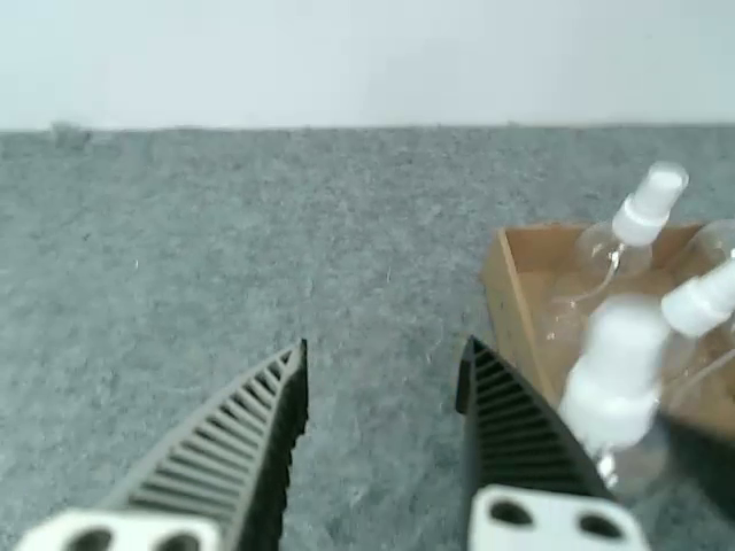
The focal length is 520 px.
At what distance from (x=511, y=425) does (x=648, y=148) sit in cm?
42.7

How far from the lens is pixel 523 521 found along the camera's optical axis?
0.077 m

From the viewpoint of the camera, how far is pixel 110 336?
1.051ft

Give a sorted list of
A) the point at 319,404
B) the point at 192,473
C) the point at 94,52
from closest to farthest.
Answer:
the point at 192,473, the point at 319,404, the point at 94,52

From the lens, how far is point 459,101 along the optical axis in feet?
1.532

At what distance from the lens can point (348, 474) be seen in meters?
0.279

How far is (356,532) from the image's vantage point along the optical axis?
0.871 ft

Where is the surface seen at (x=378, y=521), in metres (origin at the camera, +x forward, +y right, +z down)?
(0.268, 0.006, 0.125)

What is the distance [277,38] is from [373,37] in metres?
0.077

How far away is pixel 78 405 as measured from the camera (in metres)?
0.297

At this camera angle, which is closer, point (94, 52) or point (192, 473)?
point (192, 473)

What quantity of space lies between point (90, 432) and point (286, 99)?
30.8cm

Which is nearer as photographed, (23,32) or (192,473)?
(192,473)

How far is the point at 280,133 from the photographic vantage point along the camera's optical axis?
42.7 cm

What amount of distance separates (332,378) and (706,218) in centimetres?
31.8

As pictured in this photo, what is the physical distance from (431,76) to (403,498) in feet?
1.114

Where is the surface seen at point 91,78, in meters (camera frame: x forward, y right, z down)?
(0.435, -0.230, -0.167)

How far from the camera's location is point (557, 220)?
0.391 metres

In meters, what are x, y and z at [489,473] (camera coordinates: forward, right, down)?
(0.086, 0.020, 0.032)

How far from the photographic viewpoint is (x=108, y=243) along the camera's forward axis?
14.17 inches

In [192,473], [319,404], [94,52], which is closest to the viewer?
[192,473]

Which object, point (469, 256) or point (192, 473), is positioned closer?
point (192, 473)

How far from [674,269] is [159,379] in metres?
0.349
